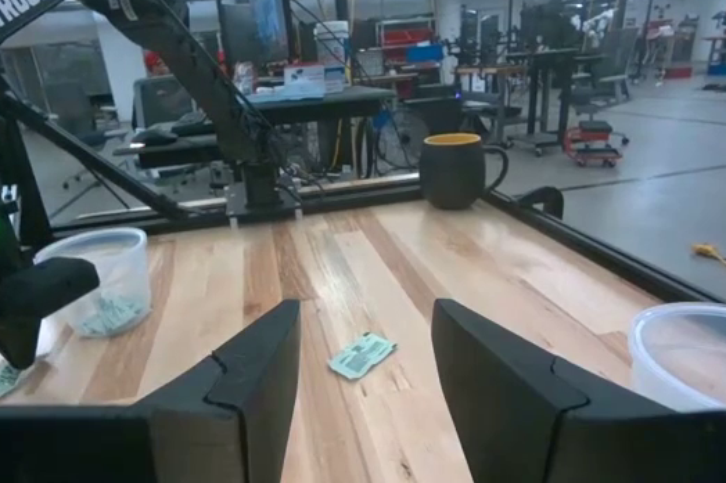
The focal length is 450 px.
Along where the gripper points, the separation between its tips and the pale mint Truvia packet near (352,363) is 22.7 cm.
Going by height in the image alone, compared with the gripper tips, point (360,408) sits lower.
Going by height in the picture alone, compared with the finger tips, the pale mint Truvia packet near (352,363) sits lower.
